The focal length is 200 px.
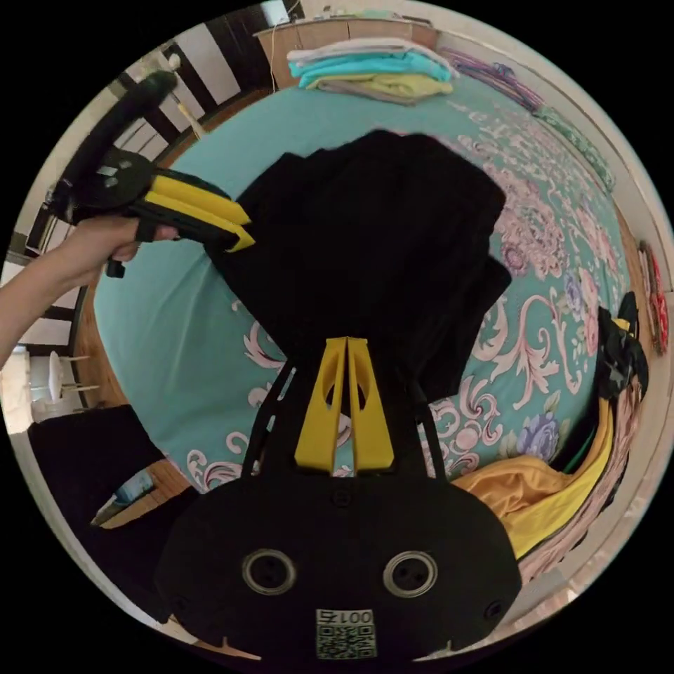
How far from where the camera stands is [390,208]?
207 millimetres

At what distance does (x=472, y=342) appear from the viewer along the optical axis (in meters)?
0.21

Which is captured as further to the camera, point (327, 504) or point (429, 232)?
point (429, 232)

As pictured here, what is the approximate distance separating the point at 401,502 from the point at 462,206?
12.91 inches

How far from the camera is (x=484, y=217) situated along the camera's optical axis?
20.5cm

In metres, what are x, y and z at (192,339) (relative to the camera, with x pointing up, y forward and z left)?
(0.007, 0.222, 0.200)

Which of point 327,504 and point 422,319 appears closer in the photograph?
point 327,504

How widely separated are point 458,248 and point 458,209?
0.219 ft

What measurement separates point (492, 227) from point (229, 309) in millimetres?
388

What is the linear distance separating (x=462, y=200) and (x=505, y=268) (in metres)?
0.12

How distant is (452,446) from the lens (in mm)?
205

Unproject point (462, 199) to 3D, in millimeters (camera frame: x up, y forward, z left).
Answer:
(209, 205, -176)

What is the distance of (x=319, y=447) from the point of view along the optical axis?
6.4 cm

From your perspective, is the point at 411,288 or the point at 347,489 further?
the point at 411,288

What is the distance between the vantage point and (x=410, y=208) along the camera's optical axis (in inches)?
8.12

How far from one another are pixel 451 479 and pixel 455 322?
207mm

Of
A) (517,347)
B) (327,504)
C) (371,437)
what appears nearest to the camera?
(327,504)

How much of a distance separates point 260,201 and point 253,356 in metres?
0.21

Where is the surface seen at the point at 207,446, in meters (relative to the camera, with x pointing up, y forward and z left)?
(-0.138, 0.210, 0.180)

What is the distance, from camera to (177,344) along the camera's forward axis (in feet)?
0.73

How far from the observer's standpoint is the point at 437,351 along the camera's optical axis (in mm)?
209

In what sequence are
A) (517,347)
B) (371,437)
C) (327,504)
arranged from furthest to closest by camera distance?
(517,347), (371,437), (327,504)

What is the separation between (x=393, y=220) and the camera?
0.21m
